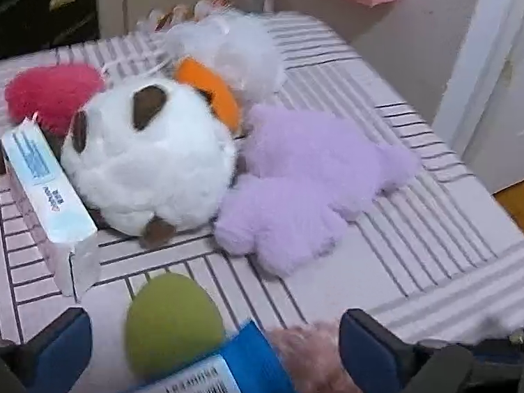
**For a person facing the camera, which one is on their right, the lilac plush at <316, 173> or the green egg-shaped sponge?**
the green egg-shaped sponge

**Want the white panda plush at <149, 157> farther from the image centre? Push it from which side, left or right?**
right

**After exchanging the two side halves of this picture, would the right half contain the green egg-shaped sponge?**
yes

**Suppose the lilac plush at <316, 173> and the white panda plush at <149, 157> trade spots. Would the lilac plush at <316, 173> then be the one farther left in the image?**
yes

